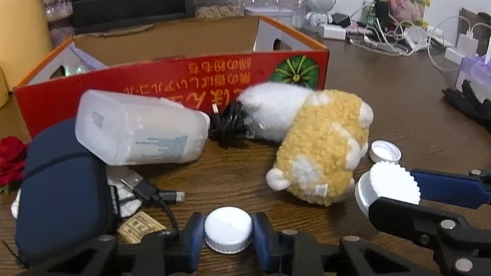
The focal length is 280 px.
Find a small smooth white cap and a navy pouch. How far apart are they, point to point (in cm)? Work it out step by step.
Small smooth white cap: at (228, 234), depth ≈ 14.5 cm
Navy pouch: at (62, 194), depth ≈ 15.7 cm
Offset in the image plane ≈ 10.7 cm
Depth offset = 15.7 − 14.5 = 1.2 cm
Total distance = √(offset in the image plane² + depth offset²) = √(10.7² + 1.2²) = 10.8 cm
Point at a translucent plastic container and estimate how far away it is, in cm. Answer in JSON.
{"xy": [140, 133], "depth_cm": 17.6}
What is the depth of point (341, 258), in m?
0.090
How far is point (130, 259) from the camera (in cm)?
9.1
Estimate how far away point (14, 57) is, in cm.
37.7
